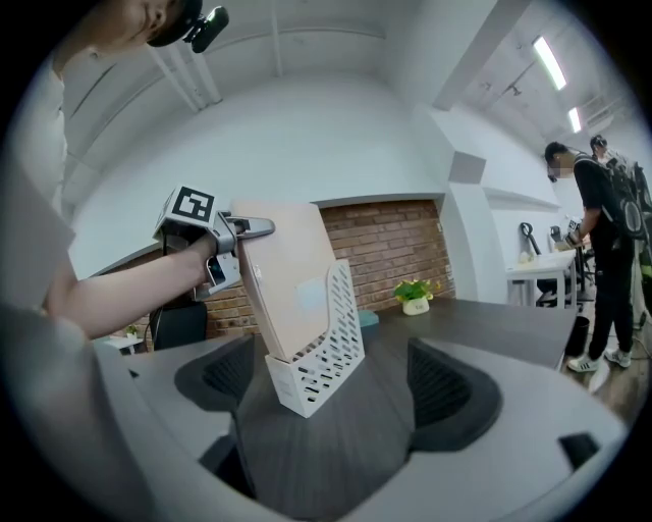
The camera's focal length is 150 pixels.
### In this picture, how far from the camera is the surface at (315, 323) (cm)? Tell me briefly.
It's about 31.1cm away.

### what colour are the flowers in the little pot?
Yellow

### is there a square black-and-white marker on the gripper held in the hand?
Yes, there's a black-and-white marker on it.

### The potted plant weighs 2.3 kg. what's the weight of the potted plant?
2.3 kg

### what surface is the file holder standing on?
It's standing on a dark grey wood-look table.

